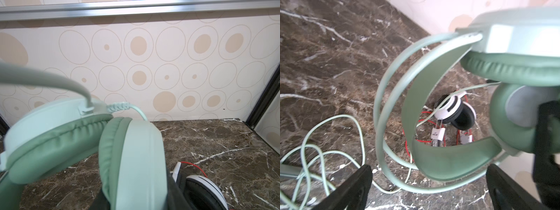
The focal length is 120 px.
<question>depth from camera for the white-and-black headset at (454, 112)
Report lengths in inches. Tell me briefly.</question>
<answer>The white-and-black headset at (454, 112) sits 13.3 inches from the camera.</answer>
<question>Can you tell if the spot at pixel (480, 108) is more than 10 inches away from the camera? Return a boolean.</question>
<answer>true</answer>
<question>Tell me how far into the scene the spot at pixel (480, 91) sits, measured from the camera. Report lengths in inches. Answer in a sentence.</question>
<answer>The distance between the lens and the spot at pixel (480, 91) is 25.7 inches.</answer>
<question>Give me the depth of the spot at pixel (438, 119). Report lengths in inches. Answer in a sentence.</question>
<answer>The camera sees the spot at pixel (438, 119) at a depth of 14.3 inches.</answer>
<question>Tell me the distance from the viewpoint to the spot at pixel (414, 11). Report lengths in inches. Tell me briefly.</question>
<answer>The depth of the spot at pixel (414, 11) is 17.1 inches.</answer>
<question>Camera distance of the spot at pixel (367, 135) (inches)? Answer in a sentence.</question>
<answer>The scene depth at the spot at pixel (367, 135) is 11.1 inches.</answer>
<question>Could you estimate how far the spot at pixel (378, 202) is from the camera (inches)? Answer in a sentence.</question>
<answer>In this image, the depth of the spot at pixel (378, 202) is roughly 10.3 inches.</answer>
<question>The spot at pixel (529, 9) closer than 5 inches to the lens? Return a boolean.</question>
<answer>true</answer>
